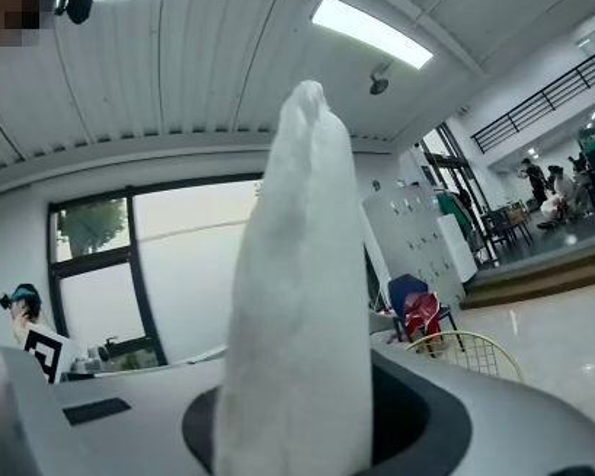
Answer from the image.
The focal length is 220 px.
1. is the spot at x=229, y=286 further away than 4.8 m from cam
no
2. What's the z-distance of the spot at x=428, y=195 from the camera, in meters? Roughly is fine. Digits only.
2.8
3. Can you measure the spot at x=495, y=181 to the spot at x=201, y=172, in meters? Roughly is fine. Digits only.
7.9
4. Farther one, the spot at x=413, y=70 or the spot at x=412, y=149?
spot at x=412, y=149
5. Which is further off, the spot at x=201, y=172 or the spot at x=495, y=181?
spot at x=495, y=181
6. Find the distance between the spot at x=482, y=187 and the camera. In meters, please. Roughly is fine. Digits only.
5.2
